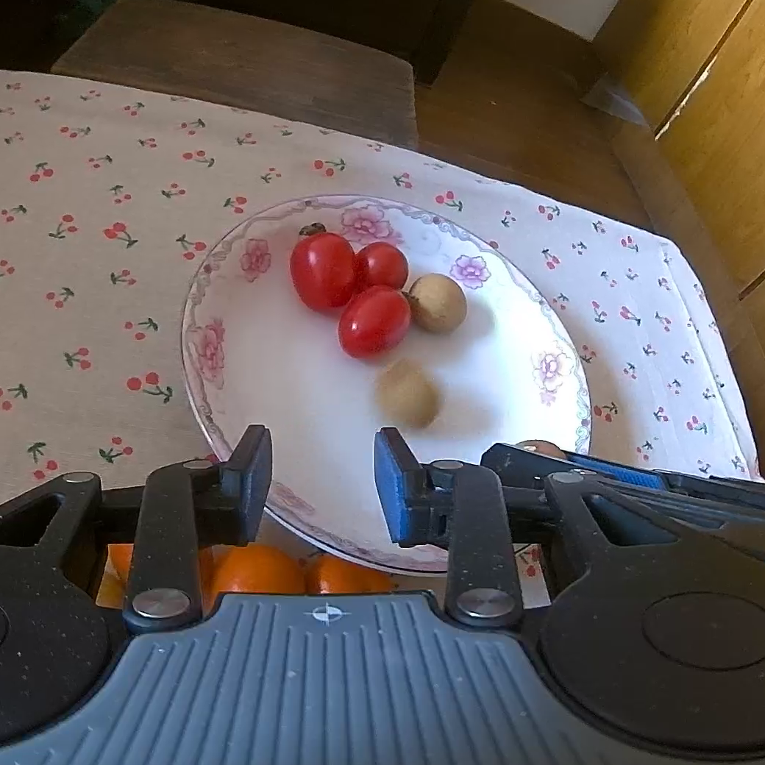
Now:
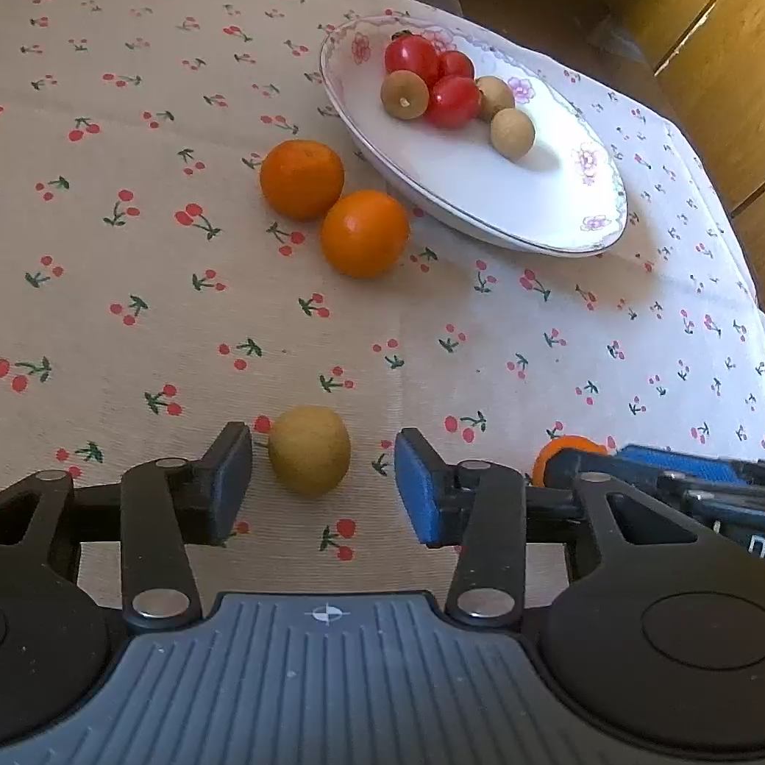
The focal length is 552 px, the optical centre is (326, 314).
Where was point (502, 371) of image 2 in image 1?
hidden
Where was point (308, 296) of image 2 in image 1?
hidden
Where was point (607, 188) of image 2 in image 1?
[569, 410]
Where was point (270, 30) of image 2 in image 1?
[164, 214]
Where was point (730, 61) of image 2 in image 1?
[734, 122]
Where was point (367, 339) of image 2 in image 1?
hidden
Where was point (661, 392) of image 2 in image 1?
hidden
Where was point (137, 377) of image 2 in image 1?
hidden
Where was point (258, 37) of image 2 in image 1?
[144, 237]
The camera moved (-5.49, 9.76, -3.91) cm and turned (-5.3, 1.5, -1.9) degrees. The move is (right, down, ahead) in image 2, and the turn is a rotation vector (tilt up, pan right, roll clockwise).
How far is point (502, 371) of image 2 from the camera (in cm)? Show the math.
Same point in image 1: hidden, so can't triangulate
Depth by eye: about 22.0 cm
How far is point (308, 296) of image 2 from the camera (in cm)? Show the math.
Same point in image 1: hidden, so can't triangulate
Depth by eye: about 20.7 cm
